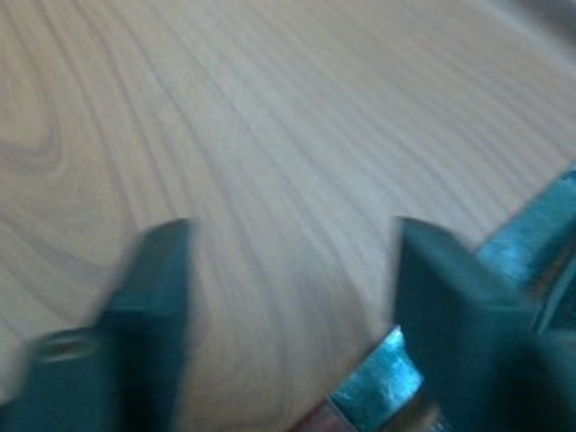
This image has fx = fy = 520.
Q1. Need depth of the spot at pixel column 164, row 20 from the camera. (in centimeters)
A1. 16.8 cm

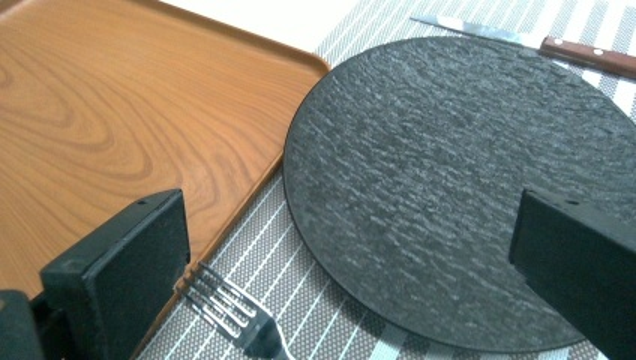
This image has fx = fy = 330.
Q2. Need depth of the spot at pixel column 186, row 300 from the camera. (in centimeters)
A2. 18.3 cm

